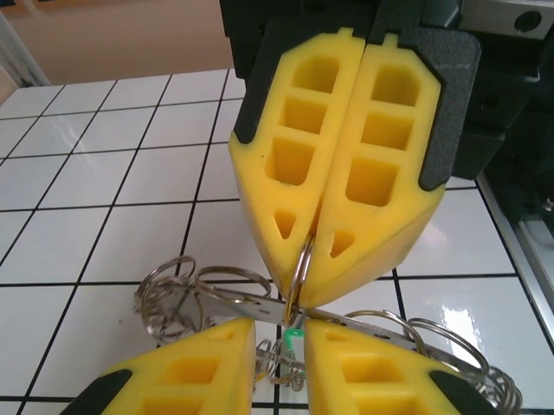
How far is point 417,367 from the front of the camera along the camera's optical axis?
6.6cm

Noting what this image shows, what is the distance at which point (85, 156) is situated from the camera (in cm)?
46.3

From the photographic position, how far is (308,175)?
3.10 inches

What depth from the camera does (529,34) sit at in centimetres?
9.7

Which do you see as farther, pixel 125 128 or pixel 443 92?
pixel 125 128

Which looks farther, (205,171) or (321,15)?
(205,171)

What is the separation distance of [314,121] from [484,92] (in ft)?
0.209

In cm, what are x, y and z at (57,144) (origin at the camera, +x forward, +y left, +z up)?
(48.9, 31.4, 9.3)

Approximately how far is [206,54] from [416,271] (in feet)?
1.755

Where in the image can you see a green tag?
[294, 335]

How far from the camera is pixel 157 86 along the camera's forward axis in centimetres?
55.8

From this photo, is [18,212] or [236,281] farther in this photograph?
[18,212]

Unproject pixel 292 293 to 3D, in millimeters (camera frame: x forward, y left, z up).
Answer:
(77, -4, -19)

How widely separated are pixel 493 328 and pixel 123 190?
0.396 meters

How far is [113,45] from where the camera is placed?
0.625 metres

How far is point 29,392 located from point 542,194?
0.480 m

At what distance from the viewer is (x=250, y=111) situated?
8.5 centimetres

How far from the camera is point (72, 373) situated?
27.6 centimetres
